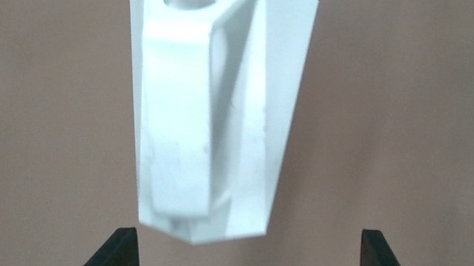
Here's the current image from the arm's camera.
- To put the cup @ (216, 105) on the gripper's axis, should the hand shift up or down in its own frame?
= up
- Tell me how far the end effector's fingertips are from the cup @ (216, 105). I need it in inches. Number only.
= 2.6
